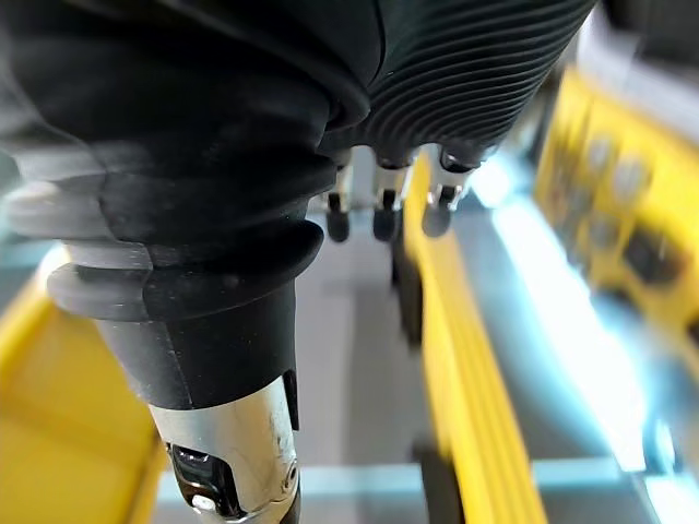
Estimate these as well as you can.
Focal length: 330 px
Quick one: depth of pixel (215, 383)?
7.3 cm or so.
Quick one: depth of pixel (501, 68)?
7.5 cm or so.
Quick one: depth of pixel (289, 402)?
8.9 cm or so.
Quick one: depth of pixel (279, 309)?
7.3 cm or so.
Quick one: depth of pixel (299, 200)?
6.3 cm or so.
Quick one: depth of pixel (255, 439)?
8.4 cm or so.
Estimate the true distance between pixel (501, 68) and pixel (215, 383).
Approximately 9.5 cm.
Let me know the depth of pixel (164, 97).
4.3 cm or so.
